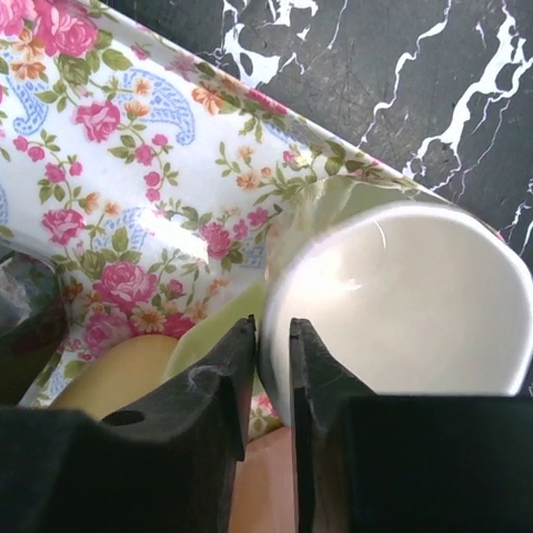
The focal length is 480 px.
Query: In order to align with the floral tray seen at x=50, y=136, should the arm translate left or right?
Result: My answer: left.
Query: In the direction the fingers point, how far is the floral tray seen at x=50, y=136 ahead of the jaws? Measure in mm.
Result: 108 mm along the approach axis.
